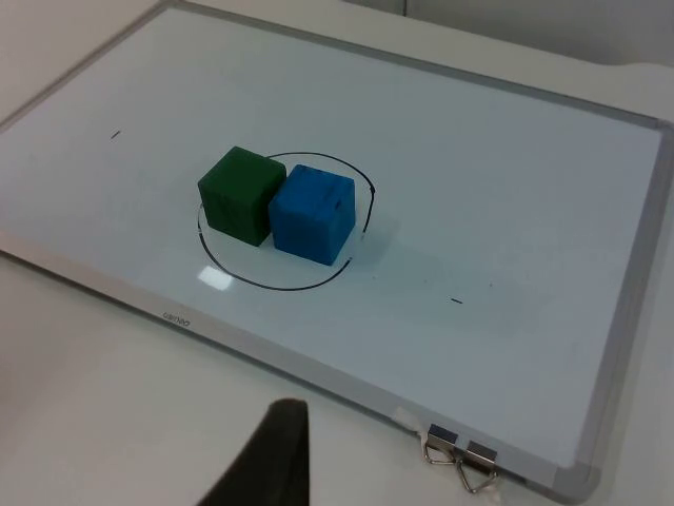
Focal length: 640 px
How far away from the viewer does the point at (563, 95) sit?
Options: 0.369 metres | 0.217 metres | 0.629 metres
0.629 metres
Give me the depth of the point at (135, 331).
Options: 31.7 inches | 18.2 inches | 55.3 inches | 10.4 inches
18.2 inches
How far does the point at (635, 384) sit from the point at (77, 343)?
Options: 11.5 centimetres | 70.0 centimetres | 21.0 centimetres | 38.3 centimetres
38.3 centimetres
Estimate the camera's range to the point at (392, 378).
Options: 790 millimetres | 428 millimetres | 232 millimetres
428 millimetres
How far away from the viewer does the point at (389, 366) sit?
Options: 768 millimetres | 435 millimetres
435 millimetres
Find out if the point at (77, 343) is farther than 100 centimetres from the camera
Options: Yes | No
No
